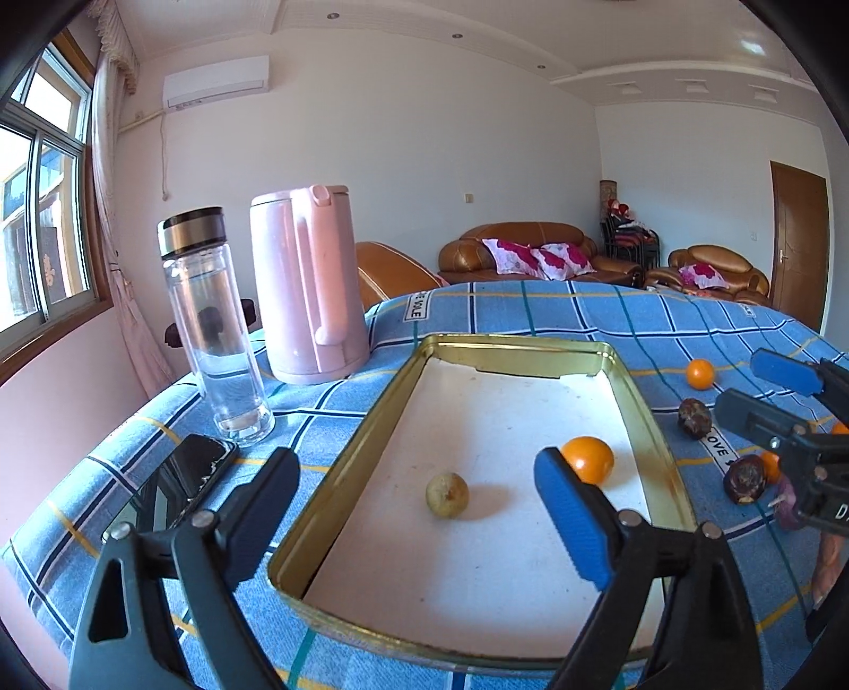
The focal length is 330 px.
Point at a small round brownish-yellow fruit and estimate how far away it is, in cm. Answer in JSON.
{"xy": [446, 494], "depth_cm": 17.4}
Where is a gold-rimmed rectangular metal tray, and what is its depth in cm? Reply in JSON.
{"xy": [484, 593], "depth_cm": 13.2}
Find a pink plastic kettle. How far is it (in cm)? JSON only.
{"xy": [302, 231], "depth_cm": 27.8}
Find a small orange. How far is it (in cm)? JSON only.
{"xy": [588, 456], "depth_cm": 17.6}
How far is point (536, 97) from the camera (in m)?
2.587
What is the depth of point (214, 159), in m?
1.604
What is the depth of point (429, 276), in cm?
130.3
